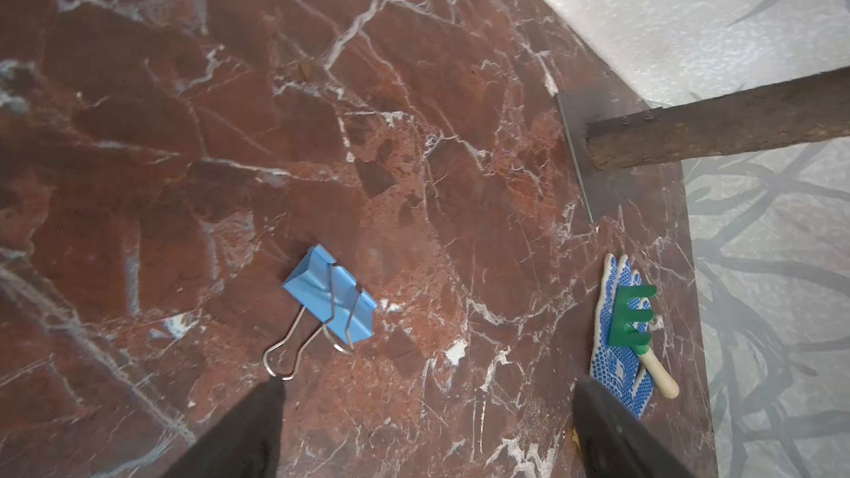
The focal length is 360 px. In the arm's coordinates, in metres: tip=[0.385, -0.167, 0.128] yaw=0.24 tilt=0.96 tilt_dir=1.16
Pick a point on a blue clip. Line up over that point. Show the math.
Blue clip: at (331, 300)
Where the gripper would land: (271, 346)
Error right in the picture ~ 0.021 m
Error up in the picture ~ 0.021 m
Picture right, in the arm's axes = (cos(yaw), sin(yaw)) = (cos(0.24), sin(0.24)) = (0.971, 0.238)
Picture up, in the arm's axes = (-sin(yaw), cos(yaw)) = (-0.238, 0.971)
Move = error right * picture right + error up * picture up = 0.021 * (0.971, 0.238) + 0.021 * (-0.238, 0.971) = (0.015, 0.025) m
Goal = tip + move = (0.385, -0.167) + (0.015, 0.025) = (0.400, -0.142) m
Distance to move = sqrt(0.015**2 + 0.025**2) = 0.029 m
Already lined up (within 0.02 m)? 0.029 >= 0.02, so no
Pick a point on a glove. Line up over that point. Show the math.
Glove: at (615, 361)
Where the gripper would land: (271, 346)
Error right in the picture ~ 0.364 m
Error up in the picture ~ -0.046 m
Picture right, in the arm's axes = (cos(yaw), sin(yaw)) = (cos(0.24), sin(0.24)) = (0.971, 0.238)
Picture up, in the arm's axes = (-sin(yaw), cos(yaw)) = (-0.238, 0.971)
Move = error right * picture right + error up * picture up = 0.364 * (0.971, 0.238) + (-0.046) * (-0.238, 0.971) = (0.364, 0.042) m
Goal = tip + move = (0.385, -0.167) + (0.364, 0.042) = (0.749, -0.125) m
Distance to move = sqrt(0.364**2 + 0.042**2) = 0.366 m
Already lined up (within 0.02 m)? 0.366 >= 0.02, so no
